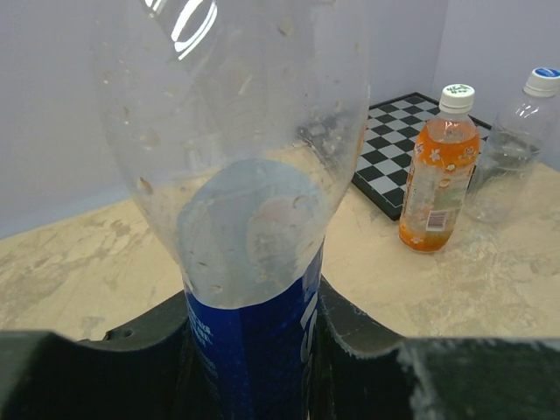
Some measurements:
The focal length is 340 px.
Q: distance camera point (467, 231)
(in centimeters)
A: Roughly 49 cm
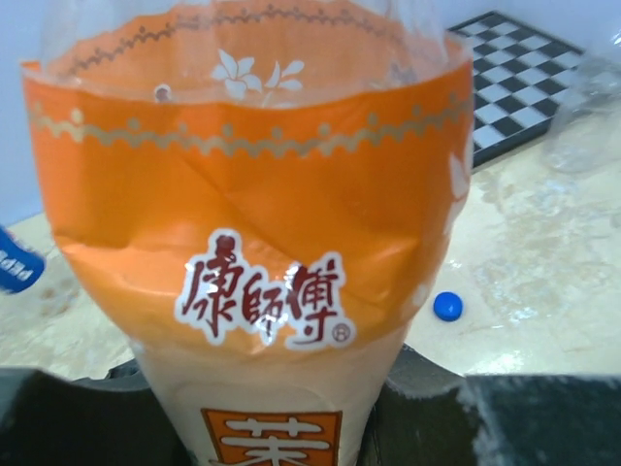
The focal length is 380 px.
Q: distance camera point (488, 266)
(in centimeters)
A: Roughly 43 cm
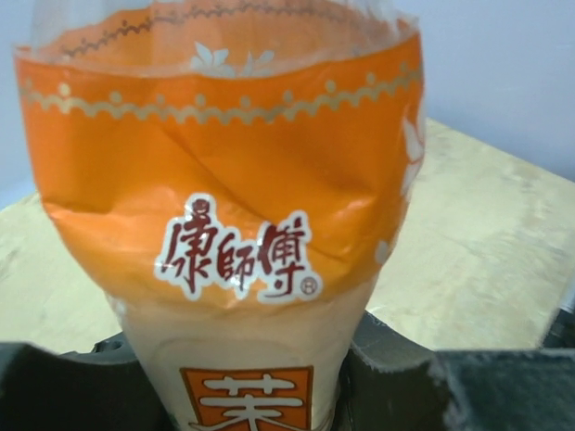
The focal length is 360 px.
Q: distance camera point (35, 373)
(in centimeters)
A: Roughly 3 cm
